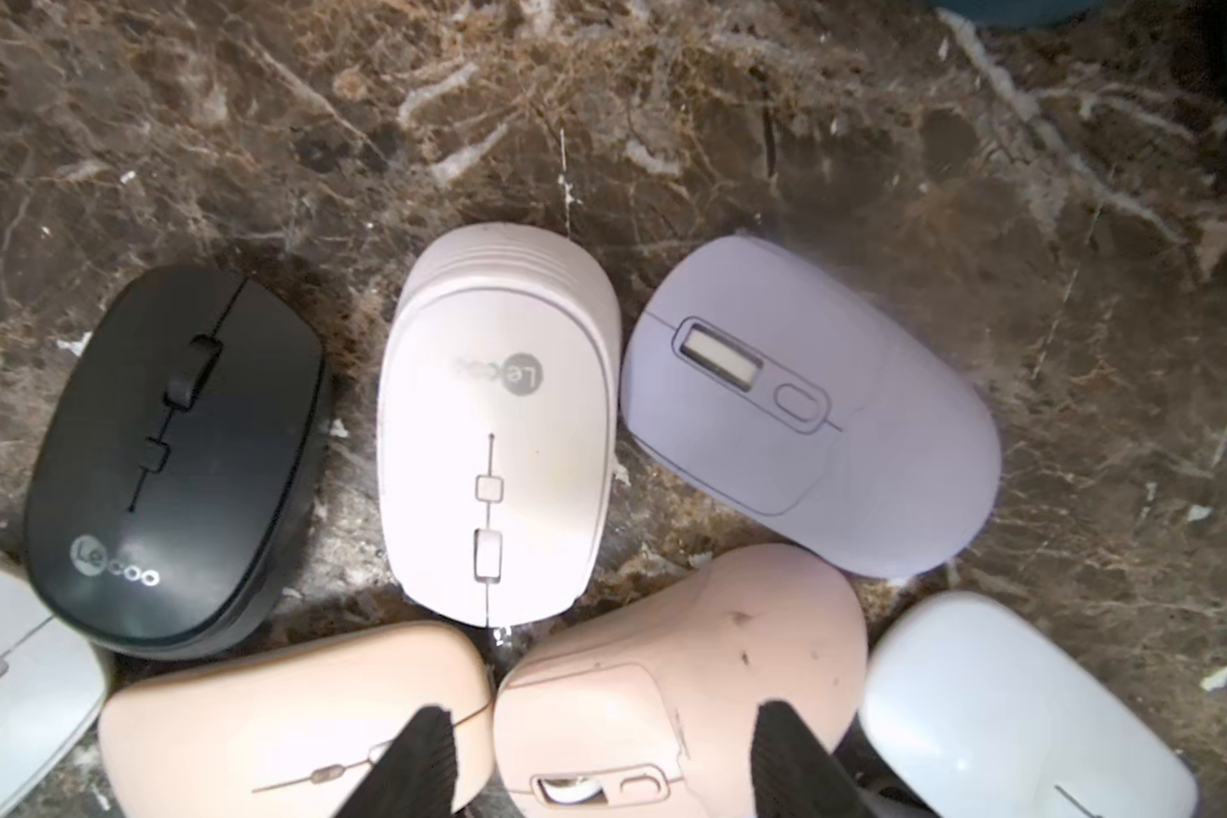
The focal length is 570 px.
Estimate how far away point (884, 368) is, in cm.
13.0
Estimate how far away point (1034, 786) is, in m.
0.16
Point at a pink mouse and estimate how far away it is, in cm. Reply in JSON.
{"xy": [680, 661], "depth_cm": 14.5}
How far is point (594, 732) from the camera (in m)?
0.15
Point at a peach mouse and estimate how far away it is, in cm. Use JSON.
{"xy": [286, 742], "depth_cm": 15.6}
